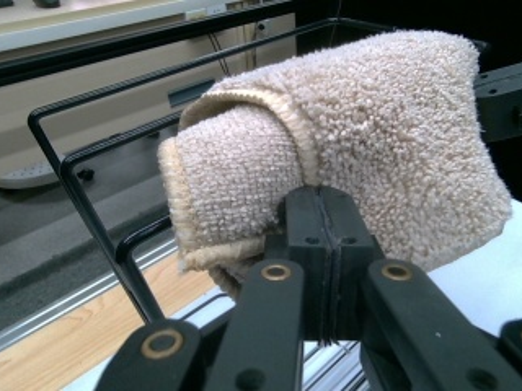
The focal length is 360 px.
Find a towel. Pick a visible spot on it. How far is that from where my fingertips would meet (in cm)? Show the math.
Where the fingertips would meet: at (309, 219), depth: about 11.4 cm
Towel: at (358, 139), depth: about 11.9 cm
Forward = object depth - fingertip depth = 11.9 - 11.4 = 0.5 cm
Right of the fingertips: about 1.7 cm
Down from the fingertips: about -2.6 cm
Distance = sqrt(forward^2 + right^2 + down^2) = sqrt(0.5^2 + 1.7^2 + (-2.6)^2) = 3.1 cm
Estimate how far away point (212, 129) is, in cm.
11.7
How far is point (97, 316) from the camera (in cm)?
39.2
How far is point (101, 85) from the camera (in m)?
1.198
